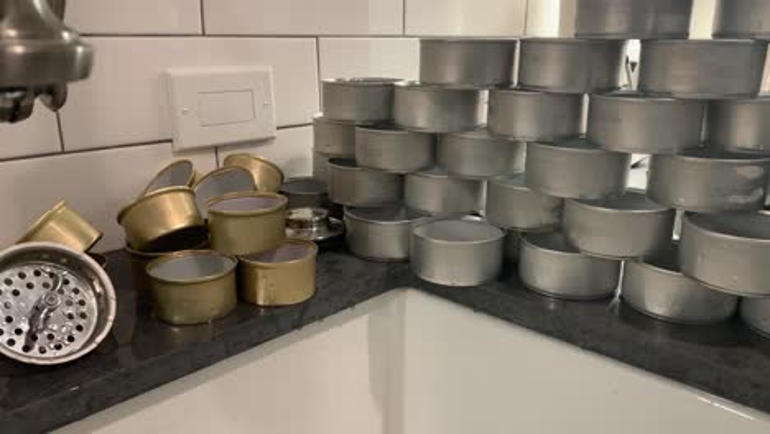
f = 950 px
[request] What's the camera's distance to the round aluminum pan at (x=701, y=68) in centimetres? Digits only.
[reply] 70.4
[request] please estimate depth for the brass colored can at (x=193, y=286)
(in centimetres) Digits only.
[reply] 74.9
[request] How do the silver cake pan at (x=644, y=124) and the light switch plate compare, which is closer to the camera?
[reply] silver cake pan
